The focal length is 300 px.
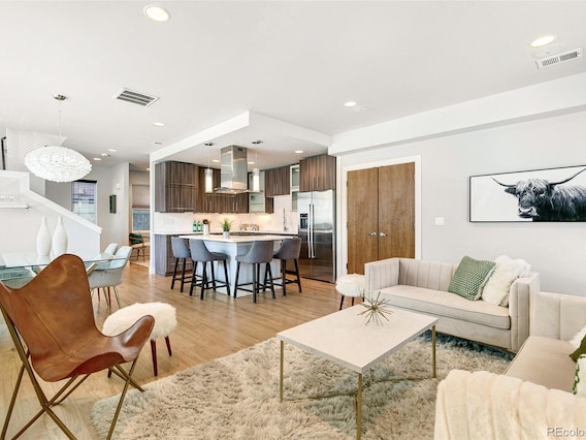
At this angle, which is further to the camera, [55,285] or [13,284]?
[13,284]

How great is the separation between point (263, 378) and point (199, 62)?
285 cm

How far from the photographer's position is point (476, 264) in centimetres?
317

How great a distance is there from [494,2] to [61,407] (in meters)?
4.02

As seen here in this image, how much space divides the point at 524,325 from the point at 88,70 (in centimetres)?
458

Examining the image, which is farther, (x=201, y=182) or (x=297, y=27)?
(x=201, y=182)

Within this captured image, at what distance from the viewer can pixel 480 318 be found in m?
2.68

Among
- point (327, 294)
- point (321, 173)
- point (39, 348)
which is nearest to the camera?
point (39, 348)

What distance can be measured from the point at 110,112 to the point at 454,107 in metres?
4.71

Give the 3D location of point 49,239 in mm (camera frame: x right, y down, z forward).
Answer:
(-2811, 220, 3405)

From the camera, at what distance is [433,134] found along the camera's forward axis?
4.40 meters

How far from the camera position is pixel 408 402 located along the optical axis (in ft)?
6.68

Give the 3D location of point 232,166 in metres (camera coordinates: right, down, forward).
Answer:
(-1.10, -0.96, 5.47)

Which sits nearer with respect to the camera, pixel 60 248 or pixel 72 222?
pixel 60 248

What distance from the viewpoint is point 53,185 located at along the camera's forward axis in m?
7.85

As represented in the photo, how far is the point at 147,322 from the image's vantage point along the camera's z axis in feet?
6.27

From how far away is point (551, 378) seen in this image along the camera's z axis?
5.21 feet

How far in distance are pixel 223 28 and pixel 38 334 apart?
2.47 meters

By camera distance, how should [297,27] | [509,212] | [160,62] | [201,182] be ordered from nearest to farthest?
[297,27], [160,62], [509,212], [201,182]

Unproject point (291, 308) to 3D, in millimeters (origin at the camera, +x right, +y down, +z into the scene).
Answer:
(-27, 1213, 4185)

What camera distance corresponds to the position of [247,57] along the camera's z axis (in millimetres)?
2821

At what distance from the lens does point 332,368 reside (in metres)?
2.47

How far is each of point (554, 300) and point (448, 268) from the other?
1290mm
